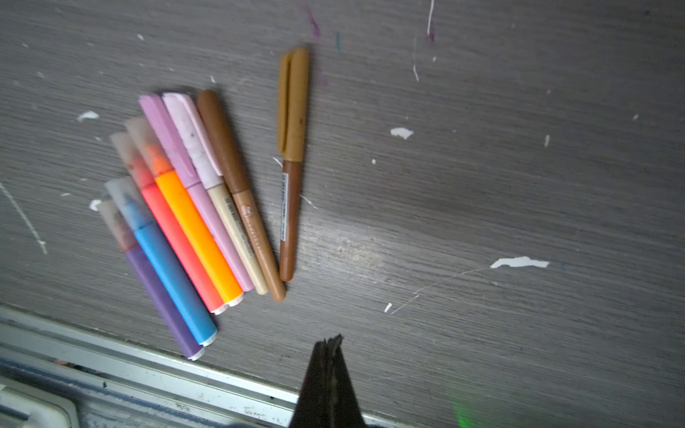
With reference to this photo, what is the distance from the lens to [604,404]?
17.7 cm

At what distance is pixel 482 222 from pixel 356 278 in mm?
90

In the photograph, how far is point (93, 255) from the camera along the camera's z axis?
19.7cm

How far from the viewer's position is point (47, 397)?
0.229m

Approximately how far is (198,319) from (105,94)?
0.161 metres

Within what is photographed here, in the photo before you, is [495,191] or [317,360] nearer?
[317,360]

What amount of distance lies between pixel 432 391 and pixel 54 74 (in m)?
0.349

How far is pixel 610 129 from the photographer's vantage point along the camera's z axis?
0.434 ft

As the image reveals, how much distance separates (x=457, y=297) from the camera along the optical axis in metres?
0.169

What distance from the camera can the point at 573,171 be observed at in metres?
0.140

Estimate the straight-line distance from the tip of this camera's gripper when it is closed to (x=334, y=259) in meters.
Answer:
0.081

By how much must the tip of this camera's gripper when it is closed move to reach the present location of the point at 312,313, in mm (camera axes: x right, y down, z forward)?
(-11, 20, 92)

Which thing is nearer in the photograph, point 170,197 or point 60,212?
point 170,197

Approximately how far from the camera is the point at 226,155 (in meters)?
0.150

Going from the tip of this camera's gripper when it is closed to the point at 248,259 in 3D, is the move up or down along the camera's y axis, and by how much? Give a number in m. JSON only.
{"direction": "up", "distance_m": 0.021}

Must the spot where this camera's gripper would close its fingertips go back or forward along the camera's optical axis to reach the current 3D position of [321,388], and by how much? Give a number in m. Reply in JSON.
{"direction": "back", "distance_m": 0.025}

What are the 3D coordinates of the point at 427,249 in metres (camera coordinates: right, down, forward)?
(0.067, 0.021, 0.162)

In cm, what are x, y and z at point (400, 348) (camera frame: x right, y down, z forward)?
(5.6, 9.6, 18.5)

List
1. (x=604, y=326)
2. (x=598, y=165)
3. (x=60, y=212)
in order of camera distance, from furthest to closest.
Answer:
(x=60, y=212) > (x=604, y=326) > (x=598, y=165)

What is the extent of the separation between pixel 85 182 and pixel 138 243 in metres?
0.061

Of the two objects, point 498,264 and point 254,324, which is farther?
point 254,324

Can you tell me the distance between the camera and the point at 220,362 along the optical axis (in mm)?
211

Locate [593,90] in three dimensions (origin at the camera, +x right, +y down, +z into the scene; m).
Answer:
(0.142, -0.063, 0.128)

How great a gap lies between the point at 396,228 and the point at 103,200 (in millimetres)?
219

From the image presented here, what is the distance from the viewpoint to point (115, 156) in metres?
0.172

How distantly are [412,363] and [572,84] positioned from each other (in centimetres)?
19.5

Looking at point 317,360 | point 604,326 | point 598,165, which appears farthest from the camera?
point 604,326
